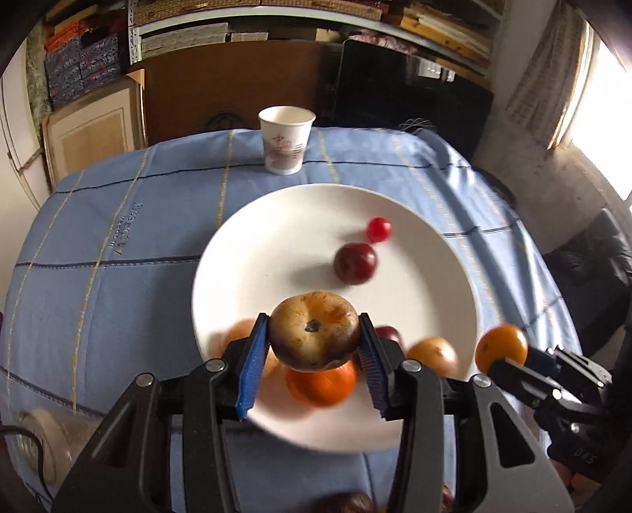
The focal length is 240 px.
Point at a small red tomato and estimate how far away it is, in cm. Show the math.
Position in the image: (378, 230)
Edges: (365, 230), (391, 230)
Apparent span = 391 - 365 = 26 px
True span ≈ 2.8 cm
Distance from the camera = focal length * true span / apparent span = 240 * 2.8 / 26 = 25.8 cm
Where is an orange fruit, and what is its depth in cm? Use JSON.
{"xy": [321, 385], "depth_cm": 13.3}
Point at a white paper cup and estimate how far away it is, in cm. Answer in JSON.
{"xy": [285, 139], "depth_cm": 27.7}
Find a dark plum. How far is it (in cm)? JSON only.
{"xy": [354, 263], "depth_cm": 20.4}
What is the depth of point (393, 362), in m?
0.081
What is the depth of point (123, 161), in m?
0.315
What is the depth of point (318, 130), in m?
0.403
